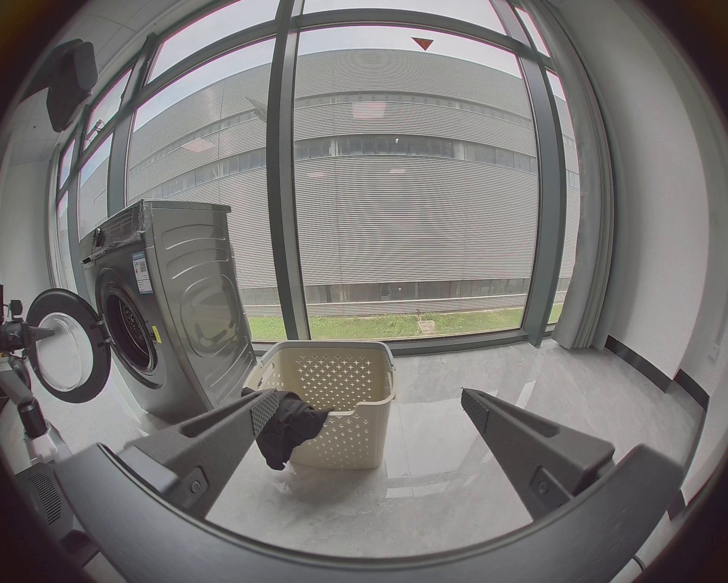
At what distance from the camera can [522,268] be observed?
101.7 cm

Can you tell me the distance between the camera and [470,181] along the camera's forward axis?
34.05 inches

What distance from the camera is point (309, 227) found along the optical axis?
92.4cm

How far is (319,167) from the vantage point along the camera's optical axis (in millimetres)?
833

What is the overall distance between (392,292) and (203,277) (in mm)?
847

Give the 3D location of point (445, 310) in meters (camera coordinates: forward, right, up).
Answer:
(1.083, 0.465, -0.111)

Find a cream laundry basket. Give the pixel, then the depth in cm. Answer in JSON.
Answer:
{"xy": [371, 424], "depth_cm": 40.7}

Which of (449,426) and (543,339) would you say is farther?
(543,339)

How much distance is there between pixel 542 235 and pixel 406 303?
94.7 cm

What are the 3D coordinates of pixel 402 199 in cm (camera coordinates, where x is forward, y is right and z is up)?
(89.3, 18.6, 44.6)

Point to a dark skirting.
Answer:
(650,371)

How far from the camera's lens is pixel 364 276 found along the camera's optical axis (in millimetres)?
1008

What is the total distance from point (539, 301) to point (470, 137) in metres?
1.040

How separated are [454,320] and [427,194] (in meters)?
0.722

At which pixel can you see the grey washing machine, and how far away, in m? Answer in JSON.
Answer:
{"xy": [197, 304], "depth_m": 0.509}

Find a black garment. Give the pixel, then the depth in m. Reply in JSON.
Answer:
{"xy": [289, 429], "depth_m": 0.365}

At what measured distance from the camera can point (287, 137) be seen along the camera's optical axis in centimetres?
74.8

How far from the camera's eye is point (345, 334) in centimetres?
111.1

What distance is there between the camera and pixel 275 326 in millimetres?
1084

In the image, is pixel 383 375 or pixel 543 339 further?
pixel 543 339

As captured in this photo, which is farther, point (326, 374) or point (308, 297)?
point (308, 297)
